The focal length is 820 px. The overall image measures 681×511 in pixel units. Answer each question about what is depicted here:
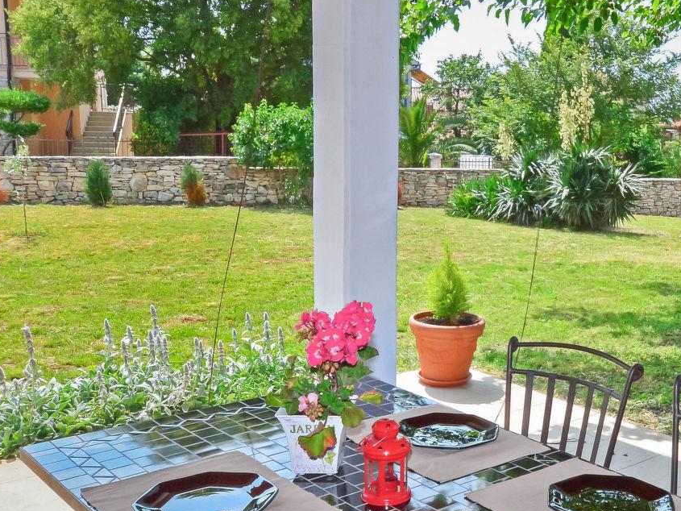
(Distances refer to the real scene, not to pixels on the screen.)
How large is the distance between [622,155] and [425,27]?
22.5 ft

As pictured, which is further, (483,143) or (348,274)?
(483,143)

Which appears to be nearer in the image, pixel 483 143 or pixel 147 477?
pixel 147 477

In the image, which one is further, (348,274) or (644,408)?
(644,408)

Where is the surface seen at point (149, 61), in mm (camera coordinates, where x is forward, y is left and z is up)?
(14874, 3244, 3383)

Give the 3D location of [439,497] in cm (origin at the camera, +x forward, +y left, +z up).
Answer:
(184, -23, -54)

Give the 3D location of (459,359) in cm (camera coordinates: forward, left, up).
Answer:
(472, -70, -60)

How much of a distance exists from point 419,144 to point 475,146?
2.52 metres

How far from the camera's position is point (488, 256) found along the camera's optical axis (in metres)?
8.92

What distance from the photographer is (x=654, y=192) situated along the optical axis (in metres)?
12.5

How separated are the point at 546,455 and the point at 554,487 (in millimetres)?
225

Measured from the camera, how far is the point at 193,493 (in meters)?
1.88

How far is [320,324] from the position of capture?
1905 millimetres

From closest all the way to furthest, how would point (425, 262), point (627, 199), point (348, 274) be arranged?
point (348, 274) < point (425, 262) < point (627, 199)

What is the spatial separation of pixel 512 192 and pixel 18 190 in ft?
20.1

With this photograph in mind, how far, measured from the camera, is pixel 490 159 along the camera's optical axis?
43.1ft

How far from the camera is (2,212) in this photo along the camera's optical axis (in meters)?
10.1

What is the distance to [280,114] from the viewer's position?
35.6ft

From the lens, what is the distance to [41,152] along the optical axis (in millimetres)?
15579

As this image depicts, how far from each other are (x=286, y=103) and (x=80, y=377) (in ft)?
32.3

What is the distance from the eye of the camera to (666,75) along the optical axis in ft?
54.8

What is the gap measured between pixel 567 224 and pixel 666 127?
7656 mm

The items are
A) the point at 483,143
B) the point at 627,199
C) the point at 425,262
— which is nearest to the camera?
the point at 425,262
